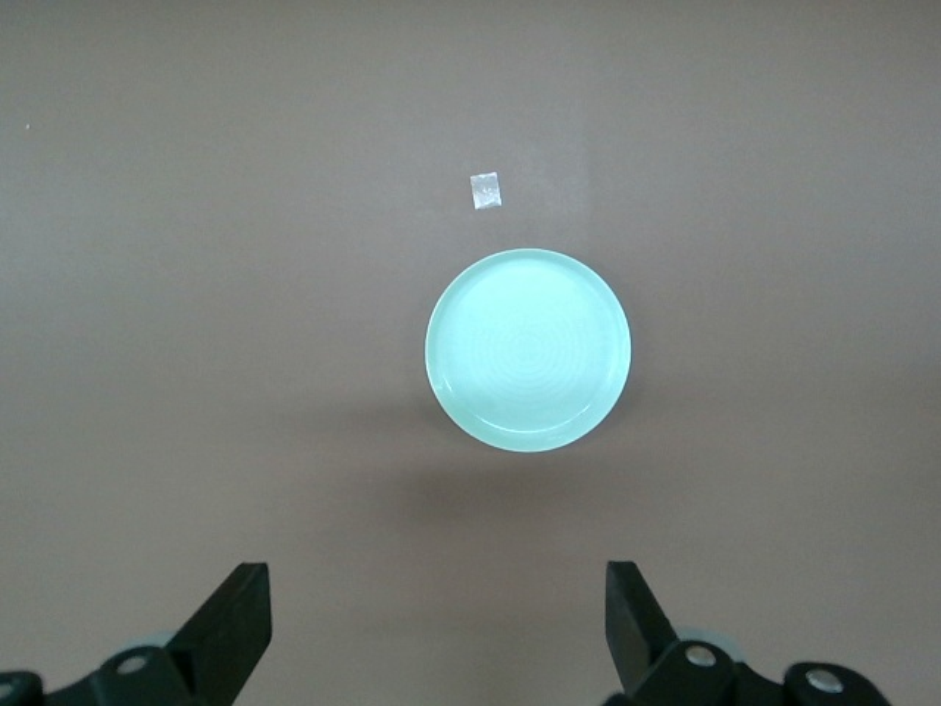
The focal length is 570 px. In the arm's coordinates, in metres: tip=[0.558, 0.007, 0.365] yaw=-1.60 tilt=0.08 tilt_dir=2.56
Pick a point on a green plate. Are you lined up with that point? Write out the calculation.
Green plate: at (528, 350)
Where the gripper would land: (481, 363)
Gap right in the picture ≈ 0.044 m
Gap up in the picture ≈ 0.010 m
Picture right, in the arm's axes = (cos(yaw), sin(yaw)) = (cos(-1.60), sin(-1.60)) = (-0.029, -1.000)
Picture up, in the arm's axes = (-sin(yaw), cos(yaw)) = (1.000, -0.029)
Move = gap right * picture right + gap up * picture up = 0.044 * (-0.029, -1.000) + 0.010 * (1.000, -0.029) = (0.009, -0.044) m
Target = tip + move = (0.558, 0.007) + (0.009, -0.044) = (0.567, -0.037) m
Distance to move = sqrt(0.009^2 + (-0.044)^2) = 0.045 m
Lined up (within 0.02 m)? 0.045 >= 0.02, so no
